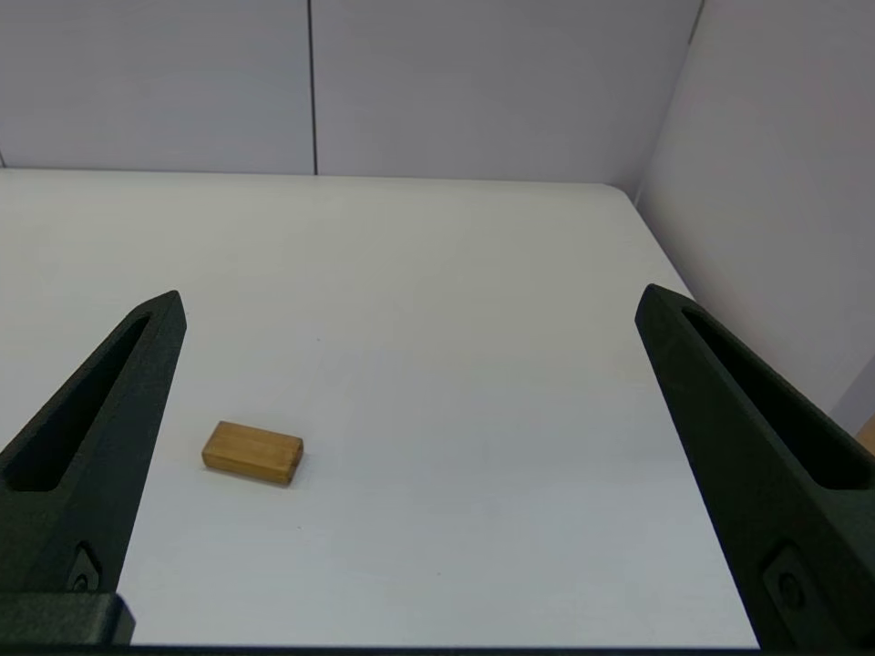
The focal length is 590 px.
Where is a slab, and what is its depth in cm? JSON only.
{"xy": [252, 452], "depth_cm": 34.0}
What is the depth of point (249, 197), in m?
0.621
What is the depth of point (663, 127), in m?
0.599
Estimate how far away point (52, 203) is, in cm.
61.7
